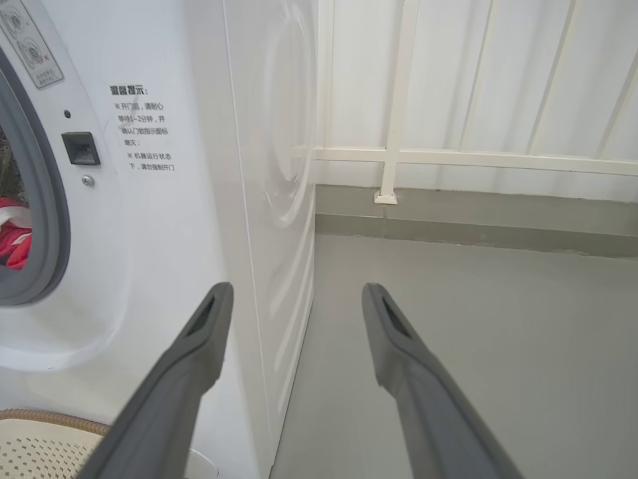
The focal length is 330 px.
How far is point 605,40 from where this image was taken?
985mm

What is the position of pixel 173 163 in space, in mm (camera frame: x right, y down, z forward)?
(-87, -45, 190)

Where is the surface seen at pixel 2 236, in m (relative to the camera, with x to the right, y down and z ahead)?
(-0.392, -0.006, 0.360)

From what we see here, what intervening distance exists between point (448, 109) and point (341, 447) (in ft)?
3.453

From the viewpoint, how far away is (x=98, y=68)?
169 millimetres

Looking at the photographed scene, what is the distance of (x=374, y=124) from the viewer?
1165 millimetres

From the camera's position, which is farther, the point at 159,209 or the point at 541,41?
the point at 541,41

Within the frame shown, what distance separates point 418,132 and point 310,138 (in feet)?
2.360

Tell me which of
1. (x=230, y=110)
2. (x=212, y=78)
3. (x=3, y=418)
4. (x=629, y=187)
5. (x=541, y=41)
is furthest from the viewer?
(x=629, y=187)

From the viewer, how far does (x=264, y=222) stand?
0.316m

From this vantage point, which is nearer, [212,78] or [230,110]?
[212,78]

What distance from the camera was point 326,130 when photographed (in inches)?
47.23

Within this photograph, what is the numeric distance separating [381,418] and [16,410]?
54.5 cm

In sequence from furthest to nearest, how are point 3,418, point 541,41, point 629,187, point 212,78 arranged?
point 629,187 → point 541,41 → point 3,418 → point 212,78

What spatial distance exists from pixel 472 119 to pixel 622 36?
0.427 meters

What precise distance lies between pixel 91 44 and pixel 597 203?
1516mm

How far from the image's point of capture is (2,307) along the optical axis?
0.316 m

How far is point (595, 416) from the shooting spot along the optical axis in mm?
573

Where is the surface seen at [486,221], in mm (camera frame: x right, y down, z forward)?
(515, -52, 1073)

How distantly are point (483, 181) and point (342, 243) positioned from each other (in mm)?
589

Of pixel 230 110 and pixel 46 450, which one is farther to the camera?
pixel 46 450

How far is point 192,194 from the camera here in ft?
0.650

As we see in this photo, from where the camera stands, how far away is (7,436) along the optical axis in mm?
372
